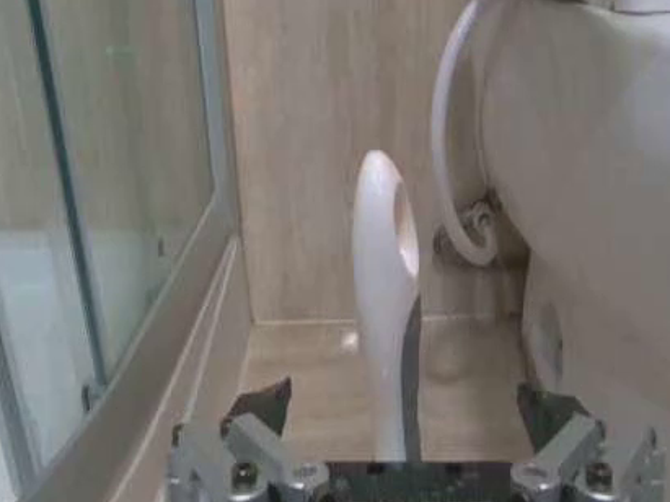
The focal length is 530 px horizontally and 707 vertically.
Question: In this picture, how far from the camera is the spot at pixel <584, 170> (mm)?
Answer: 418 millimeters

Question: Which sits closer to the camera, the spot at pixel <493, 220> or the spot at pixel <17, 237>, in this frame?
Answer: The spot at pixel <17, 237>

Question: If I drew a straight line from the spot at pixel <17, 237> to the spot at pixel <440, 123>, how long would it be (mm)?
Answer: 378 millimeters

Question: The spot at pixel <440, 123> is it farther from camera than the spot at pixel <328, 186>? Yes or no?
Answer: No

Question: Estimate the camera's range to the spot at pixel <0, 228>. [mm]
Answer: 384 millimeters

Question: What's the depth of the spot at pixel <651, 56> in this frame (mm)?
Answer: 319 millimeters

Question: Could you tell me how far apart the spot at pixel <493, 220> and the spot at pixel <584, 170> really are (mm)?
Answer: 329 millimeters

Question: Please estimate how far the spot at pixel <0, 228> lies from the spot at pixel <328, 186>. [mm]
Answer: 450 millimeters

